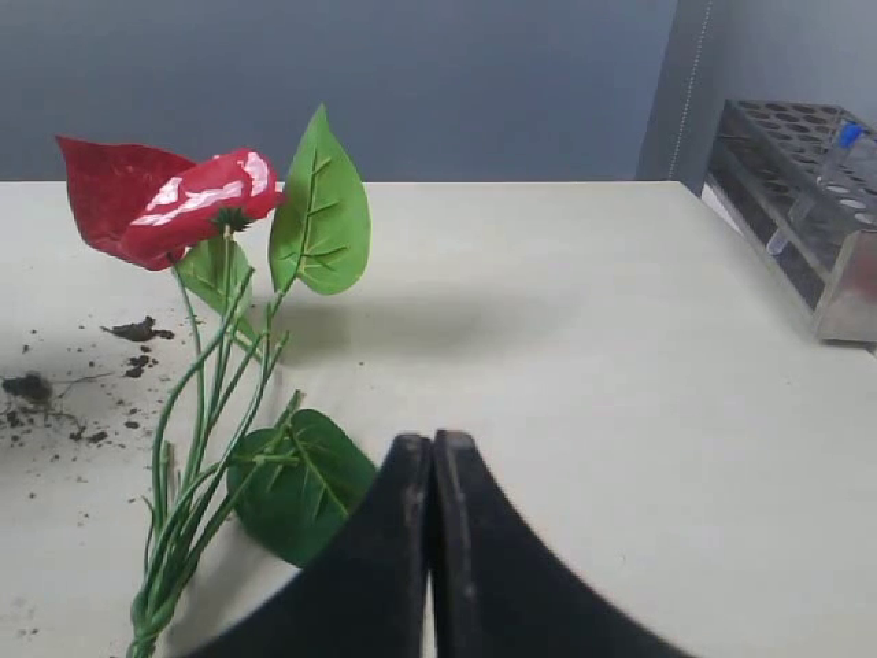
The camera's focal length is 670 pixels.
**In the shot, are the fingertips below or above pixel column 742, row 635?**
Above

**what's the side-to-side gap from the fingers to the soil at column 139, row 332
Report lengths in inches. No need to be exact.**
Left by 8 inches

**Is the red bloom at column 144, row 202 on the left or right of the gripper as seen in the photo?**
Left

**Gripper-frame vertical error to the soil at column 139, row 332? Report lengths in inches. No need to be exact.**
Down by 4 inches

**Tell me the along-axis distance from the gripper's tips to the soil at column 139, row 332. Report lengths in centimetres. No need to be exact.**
About 34 centimetres

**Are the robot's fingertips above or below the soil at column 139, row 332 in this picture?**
Below

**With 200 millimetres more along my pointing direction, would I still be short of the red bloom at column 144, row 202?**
Yep

